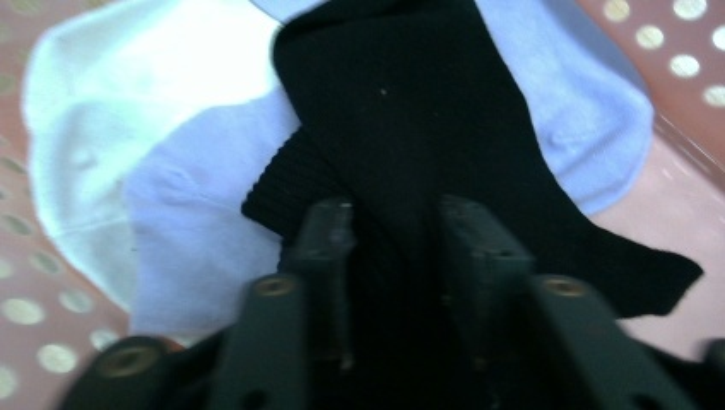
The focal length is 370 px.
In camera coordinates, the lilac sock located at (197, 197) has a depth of 13 cm.
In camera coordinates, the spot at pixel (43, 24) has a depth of 13 cm.
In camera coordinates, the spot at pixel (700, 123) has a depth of 13 cm.
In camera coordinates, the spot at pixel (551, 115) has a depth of 14 cm.
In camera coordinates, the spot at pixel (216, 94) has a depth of 15 cm.
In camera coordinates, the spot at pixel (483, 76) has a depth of 13 cm.
